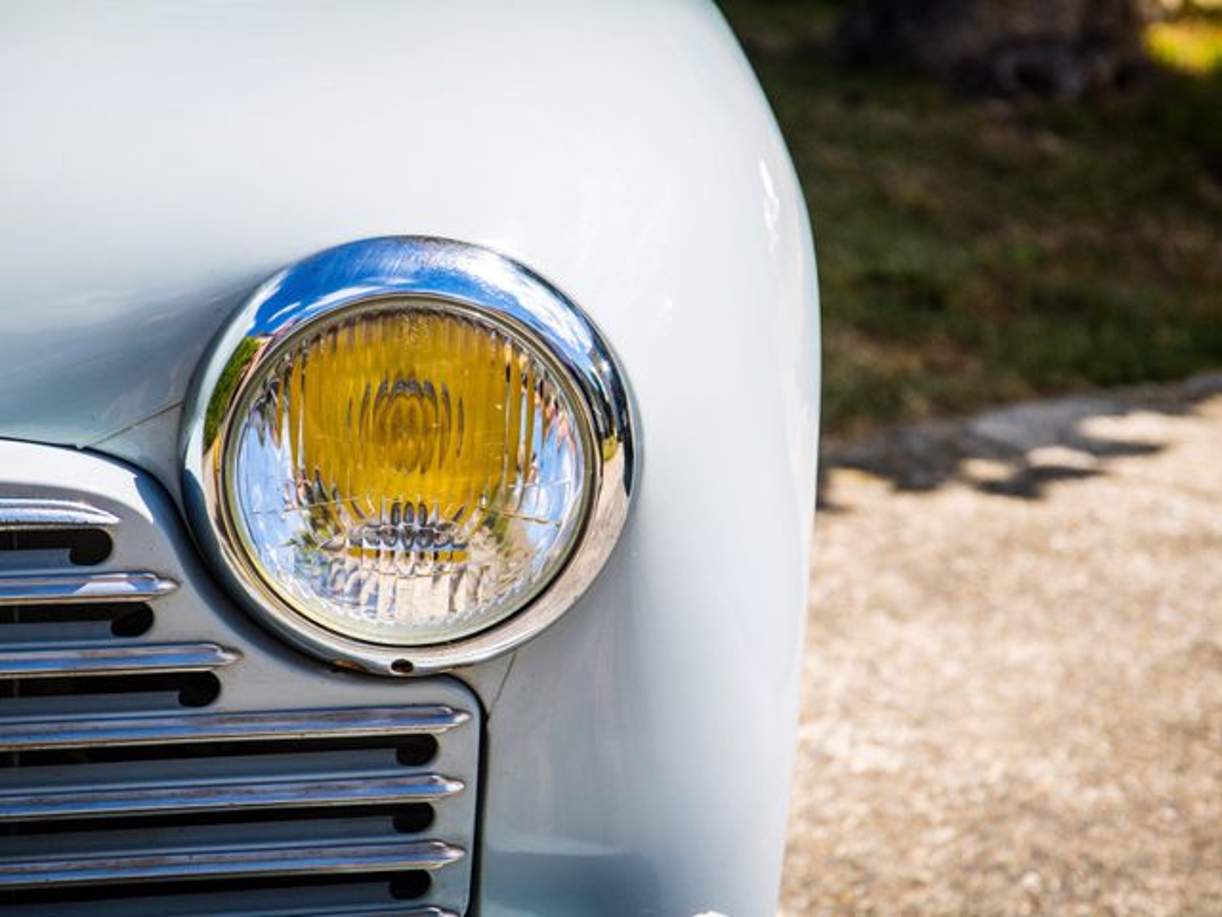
[INFO] depth at the spot at (560, 48): 107.3 centimetres
[INFO] distance camera to the yellow headlight lens @ (409, 470): 96.2 centimetres
[INFO] Euclidean the yellow headlight lens @ (409, 470)–the spot at (63, 413): 15.8 centimetres
[INFO] measured depth of the spot at (63, 413): 96.3 centimetres
[INFO] depth of the spot at (480, 428): 96.2 centimetres
[INFO] depth to the spot at (778, 484): 102.7 centimetres
